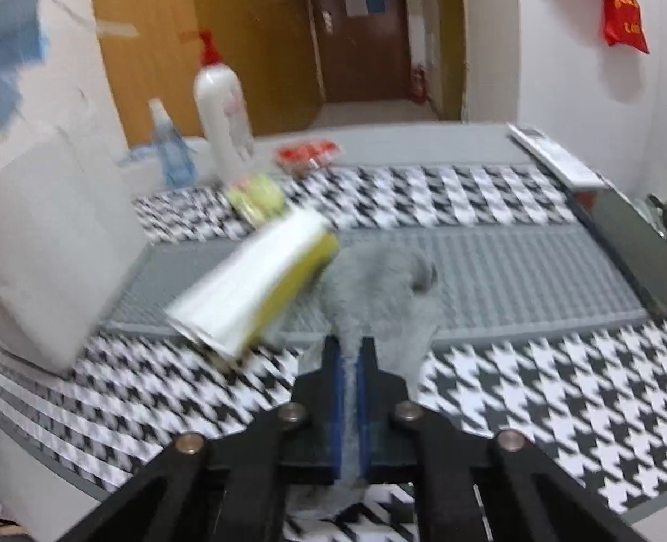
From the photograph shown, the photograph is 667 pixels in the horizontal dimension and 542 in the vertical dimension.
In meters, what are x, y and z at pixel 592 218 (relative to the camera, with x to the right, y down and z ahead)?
(0.234, -0.046, 0.232)

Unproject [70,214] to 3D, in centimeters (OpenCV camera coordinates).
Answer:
(-21.3, -4.3, 20.5)

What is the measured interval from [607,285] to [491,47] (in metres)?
1.531

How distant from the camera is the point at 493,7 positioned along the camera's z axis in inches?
39.57

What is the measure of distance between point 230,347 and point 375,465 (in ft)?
0.414

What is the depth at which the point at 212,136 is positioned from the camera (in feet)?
1.156

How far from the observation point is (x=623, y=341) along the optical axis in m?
0.153

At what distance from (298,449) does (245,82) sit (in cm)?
191.7

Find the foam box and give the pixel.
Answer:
(37, 244)

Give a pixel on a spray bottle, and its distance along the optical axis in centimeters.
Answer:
(173, 151), 41.0 centimeters

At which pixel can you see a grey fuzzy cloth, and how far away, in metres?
(380,287), 0.125 metres

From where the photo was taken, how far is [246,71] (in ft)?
5.203

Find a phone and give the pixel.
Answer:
[636, 249]

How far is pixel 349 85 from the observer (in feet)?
11.211

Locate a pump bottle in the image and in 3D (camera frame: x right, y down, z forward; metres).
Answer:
[222, 119], at (-0.130, -0.174, 0.343)

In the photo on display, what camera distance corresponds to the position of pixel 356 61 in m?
3.215

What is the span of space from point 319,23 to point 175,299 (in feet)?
12.640

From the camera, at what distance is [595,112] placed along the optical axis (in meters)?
0.951

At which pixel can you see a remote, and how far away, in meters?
[560,157], 0.315 meters

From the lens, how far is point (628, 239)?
0.204 meters

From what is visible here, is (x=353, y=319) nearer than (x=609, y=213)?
Yes

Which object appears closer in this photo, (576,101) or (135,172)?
(135,172)

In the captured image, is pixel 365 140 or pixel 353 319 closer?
pixel 353 319
